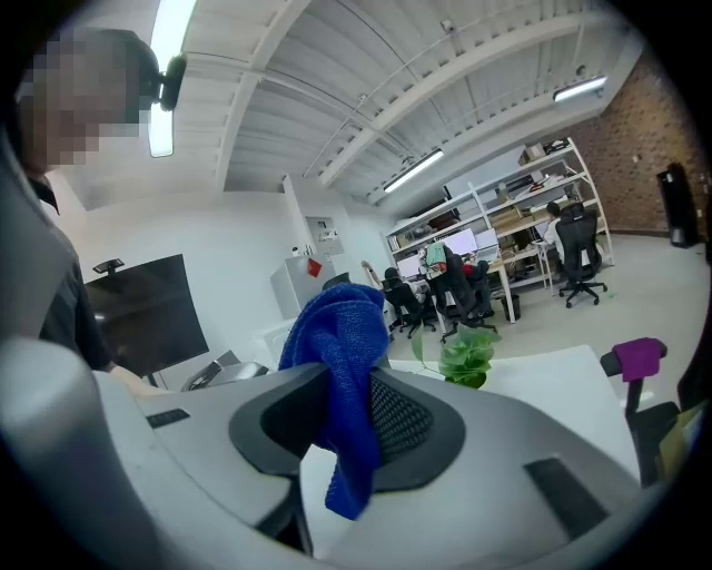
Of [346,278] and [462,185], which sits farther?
[462,185]

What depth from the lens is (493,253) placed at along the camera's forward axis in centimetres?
179.8

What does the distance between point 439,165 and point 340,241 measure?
2.601 m

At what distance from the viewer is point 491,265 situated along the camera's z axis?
1.643m

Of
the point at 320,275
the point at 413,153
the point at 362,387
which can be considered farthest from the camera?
the point at 413,153

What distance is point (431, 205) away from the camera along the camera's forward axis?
13.835 feet

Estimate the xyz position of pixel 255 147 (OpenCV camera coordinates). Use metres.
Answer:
(-1.138, -1.601, 1.511)

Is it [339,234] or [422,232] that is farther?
[422,232]

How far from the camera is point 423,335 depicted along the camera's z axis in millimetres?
2291

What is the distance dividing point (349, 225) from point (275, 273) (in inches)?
60.93

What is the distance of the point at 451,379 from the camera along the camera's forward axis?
29.8 cm

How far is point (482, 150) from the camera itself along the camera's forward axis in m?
2.115

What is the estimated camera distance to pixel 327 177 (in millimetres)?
2364

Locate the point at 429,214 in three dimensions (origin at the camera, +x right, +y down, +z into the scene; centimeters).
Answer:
(148.8, -128.3, 287.5)

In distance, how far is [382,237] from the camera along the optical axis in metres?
3.539

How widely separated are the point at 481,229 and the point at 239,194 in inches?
150.39

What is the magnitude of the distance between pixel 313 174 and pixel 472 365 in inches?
116.78
